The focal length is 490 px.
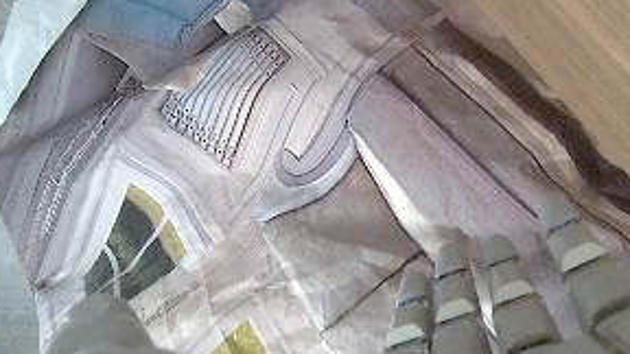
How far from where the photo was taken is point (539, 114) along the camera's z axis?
0.538 meters

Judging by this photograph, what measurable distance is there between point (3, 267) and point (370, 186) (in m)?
1.136

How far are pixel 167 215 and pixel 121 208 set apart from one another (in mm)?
88

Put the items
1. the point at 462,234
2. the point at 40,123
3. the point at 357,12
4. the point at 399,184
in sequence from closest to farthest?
1. the point at 462,234
2. the point at 399,184
3. the point at 357,12
4. the point at 40,123

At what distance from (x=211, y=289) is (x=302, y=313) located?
0.151 metres

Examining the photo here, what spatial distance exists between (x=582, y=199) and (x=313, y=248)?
1.052ft

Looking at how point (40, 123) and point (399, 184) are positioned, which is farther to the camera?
point (40, 123)

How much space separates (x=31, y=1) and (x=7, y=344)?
3.406 ft

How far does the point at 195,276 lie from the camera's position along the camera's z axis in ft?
2.299

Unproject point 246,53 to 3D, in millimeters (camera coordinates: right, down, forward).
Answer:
(-84, -148, 730)

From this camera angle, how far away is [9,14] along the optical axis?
975 mm

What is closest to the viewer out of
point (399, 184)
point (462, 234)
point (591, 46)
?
point (591, 46)

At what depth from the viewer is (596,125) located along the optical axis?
1.591 feet

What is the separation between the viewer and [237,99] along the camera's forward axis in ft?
2.354

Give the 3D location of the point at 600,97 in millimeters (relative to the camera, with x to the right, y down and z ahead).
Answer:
(271, -71, 437)

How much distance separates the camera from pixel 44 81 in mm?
1020

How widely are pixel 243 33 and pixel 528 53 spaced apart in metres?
0.392

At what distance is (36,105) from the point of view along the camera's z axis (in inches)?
40.77

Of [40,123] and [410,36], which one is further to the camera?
[40,123]

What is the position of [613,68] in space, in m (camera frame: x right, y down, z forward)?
(0.246, -0.084, 0.380)

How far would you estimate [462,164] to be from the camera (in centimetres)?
54.3

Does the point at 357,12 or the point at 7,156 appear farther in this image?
the point at 7,156

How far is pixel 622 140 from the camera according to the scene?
44.0cm
